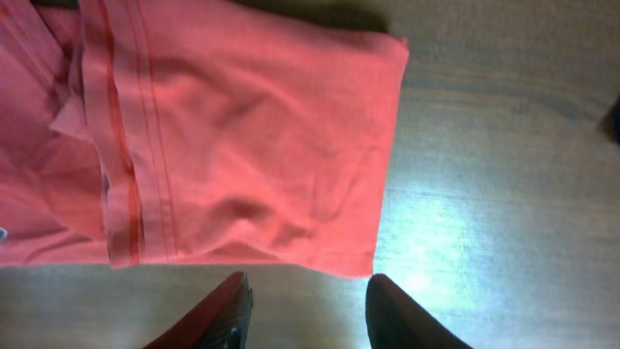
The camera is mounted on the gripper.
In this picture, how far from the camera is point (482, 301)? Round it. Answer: Approximately 30 centimetres
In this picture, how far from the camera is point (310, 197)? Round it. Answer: Approximately 21 centimetres
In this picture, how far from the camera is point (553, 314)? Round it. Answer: Approximately 30 centimetres
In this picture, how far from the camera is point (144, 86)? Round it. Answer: Approximately 18 centimetres
